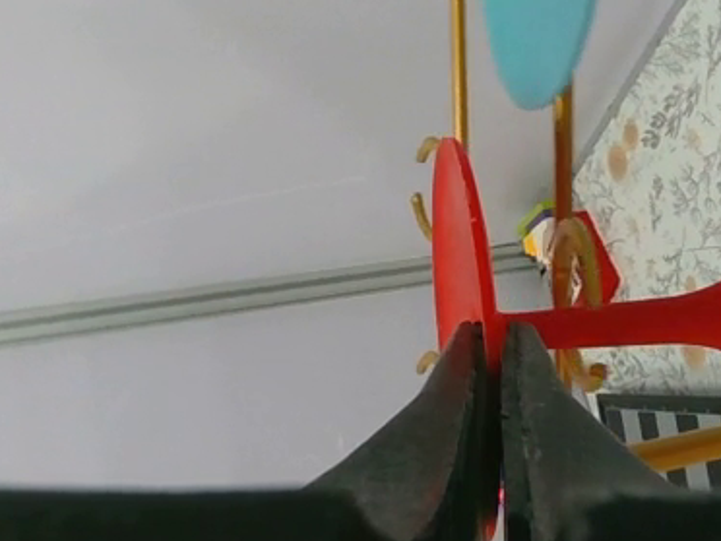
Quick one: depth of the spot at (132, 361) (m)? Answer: 1.018 m.
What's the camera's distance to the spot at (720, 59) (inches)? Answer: 24.4 in.
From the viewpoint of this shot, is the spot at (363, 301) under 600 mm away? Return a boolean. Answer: False
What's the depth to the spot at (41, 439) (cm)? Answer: 97.5 cm.
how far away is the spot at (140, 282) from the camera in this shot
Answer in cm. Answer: 98.5 cm.
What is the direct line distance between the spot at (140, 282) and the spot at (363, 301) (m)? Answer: 0.263 m.
